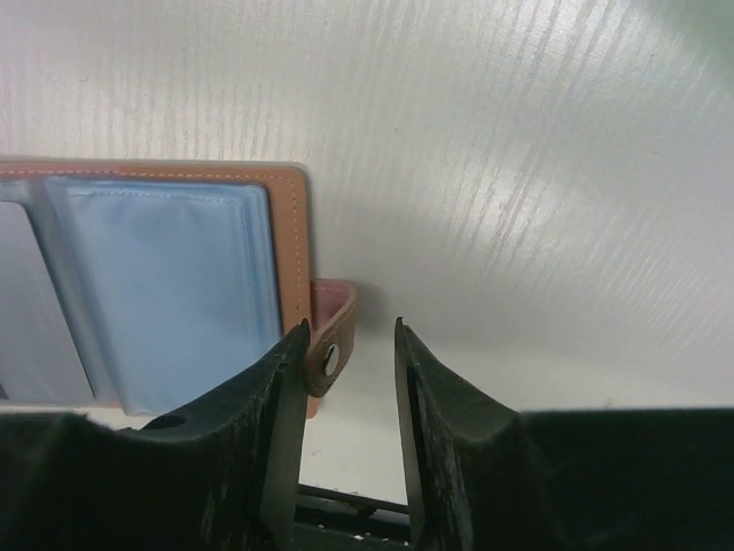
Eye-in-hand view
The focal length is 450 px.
1. How far away from the viewer does point (213, 439) sit, in millimeters? Format: JSON
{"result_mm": 64}
2. How far away from the viewer does point (398, 60) sit, in millimeters? Format: JSON
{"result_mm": 126}
3. How far away from the viewer does point (39, 162) sit, in millimeters? Format: JSON
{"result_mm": 144}
4. How far away from the viewer does point (56, 54) sit, in millimeters? Format: JSON
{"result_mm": 128}
